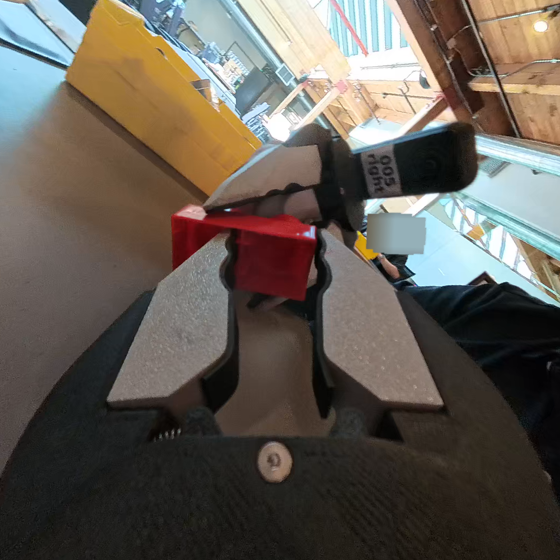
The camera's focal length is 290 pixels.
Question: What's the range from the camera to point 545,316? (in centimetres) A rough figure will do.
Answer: 37 centimetres

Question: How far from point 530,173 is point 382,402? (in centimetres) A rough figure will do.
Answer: 510 centimetres

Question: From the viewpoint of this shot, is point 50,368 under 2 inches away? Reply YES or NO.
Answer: NO

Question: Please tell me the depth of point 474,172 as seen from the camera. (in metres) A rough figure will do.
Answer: 0.19 metres

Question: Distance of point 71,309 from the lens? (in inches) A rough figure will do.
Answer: 6 inches

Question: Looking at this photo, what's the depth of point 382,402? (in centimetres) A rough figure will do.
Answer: 7 centimetres

